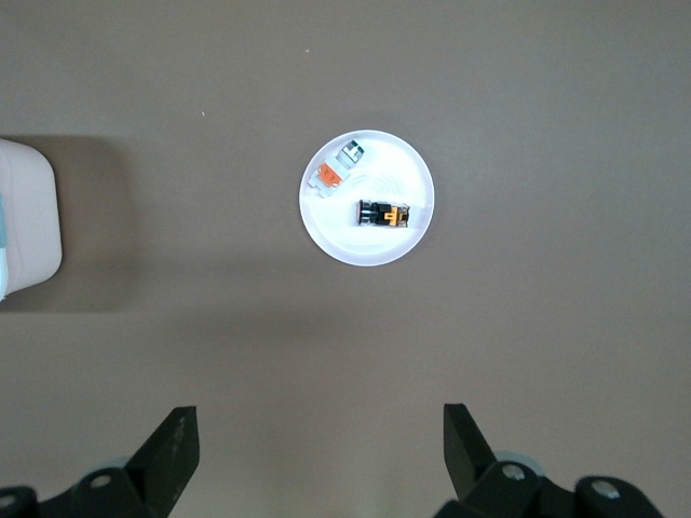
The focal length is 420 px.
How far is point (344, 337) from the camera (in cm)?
61.8
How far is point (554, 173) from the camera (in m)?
0.57
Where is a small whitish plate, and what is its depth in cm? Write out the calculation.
Position in the image: (392, 173)
Opposite edges: (366, 130), (366, 266)
Apparent size = 266 - 130 = 136 px
Physical size ~ 18.6 cm
Distance from the camera = focal length * physical size / apparent size = 420 * 18.6 / 136 = 57.4 cm
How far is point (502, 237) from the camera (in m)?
0.59
